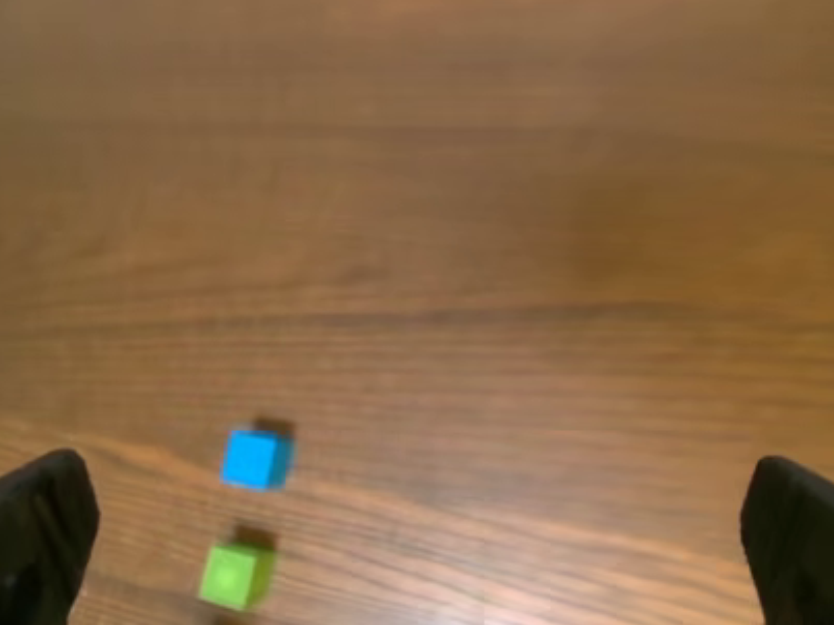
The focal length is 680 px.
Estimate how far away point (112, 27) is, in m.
0.49
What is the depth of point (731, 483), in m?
0.33
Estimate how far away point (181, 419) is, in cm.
39.8
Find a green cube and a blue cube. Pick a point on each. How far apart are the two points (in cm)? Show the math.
Green cube: pixel (236, 580), depth ≈ 33.8 cm
Blue cube: pixel (259, 450), depth ≈ 35.4 cm
Gap in the image plane ≈ 6.2 cm
Depth gap = 35.4 - 33.8 = 1.6 cm
Straight-line distance = √(gap in the image plane² + depth gap²) = √(6.2² + 1.6²) = 6.4 cm
